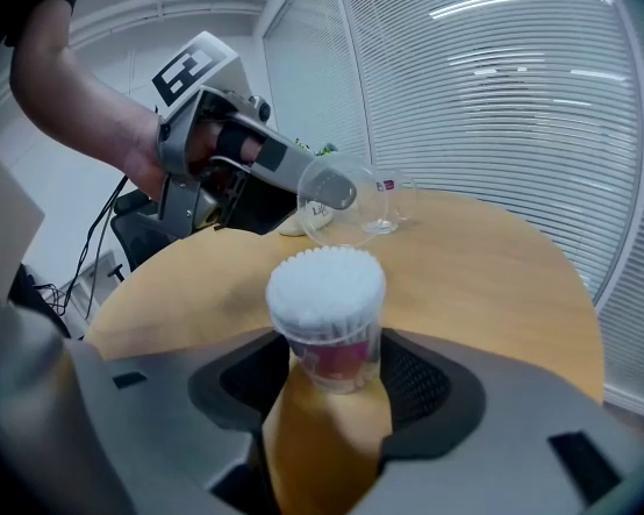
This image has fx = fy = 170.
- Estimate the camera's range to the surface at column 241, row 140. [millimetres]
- Roughly 97 millimetres from the viewpoint.
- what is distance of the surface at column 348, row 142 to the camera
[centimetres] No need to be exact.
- I'd estimate 87 centimetres.
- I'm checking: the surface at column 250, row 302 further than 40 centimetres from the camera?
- No.
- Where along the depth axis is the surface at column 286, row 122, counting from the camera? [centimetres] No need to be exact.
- Depth: 127 centimetres.
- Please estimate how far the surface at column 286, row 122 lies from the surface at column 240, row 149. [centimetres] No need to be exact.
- Somewhere around 162 centimetres.
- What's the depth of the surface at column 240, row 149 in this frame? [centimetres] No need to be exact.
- It's roughly 10 centimetres from the lens.
